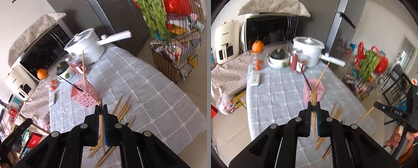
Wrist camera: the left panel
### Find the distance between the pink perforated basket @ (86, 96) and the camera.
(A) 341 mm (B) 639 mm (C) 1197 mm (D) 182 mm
A

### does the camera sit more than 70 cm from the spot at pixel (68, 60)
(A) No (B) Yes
A

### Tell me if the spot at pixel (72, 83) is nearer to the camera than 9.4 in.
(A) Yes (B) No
B

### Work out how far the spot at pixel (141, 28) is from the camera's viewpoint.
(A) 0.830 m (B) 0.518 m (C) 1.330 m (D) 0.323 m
A

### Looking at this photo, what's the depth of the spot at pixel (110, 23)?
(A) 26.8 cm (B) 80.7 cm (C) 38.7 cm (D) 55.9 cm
D

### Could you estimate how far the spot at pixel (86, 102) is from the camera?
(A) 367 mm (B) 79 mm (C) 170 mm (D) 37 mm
A

